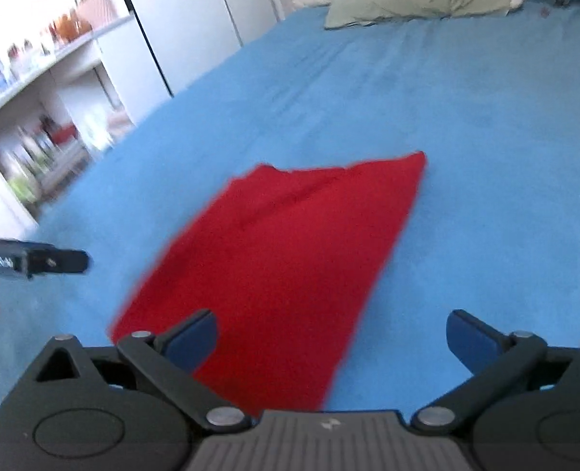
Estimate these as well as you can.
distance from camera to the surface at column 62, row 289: 39cm
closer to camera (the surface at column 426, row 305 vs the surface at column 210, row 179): the surface at column 426, row 305
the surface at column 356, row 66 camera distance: 68cm
